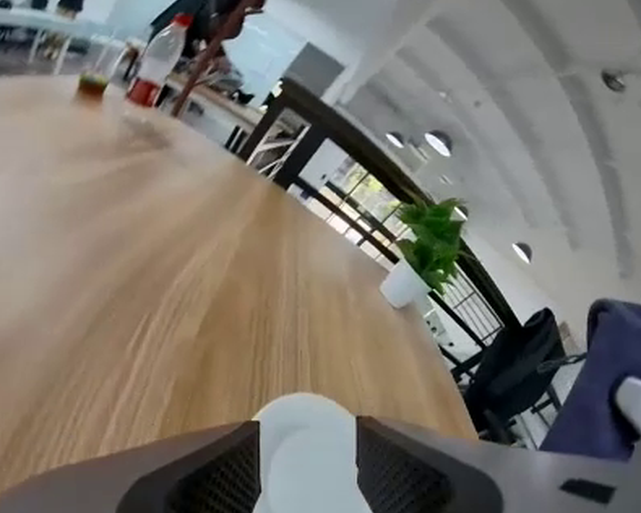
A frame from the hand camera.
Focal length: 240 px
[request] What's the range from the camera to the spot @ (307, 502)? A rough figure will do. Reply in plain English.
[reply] Looking through the camera, the spot @ (307, 502) is about 5 inches away.
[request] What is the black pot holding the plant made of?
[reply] The plant's pot is white, not black, and its material isn't clear.
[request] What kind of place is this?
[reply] An indoor office-like space
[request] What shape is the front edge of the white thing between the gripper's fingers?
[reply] Rounded
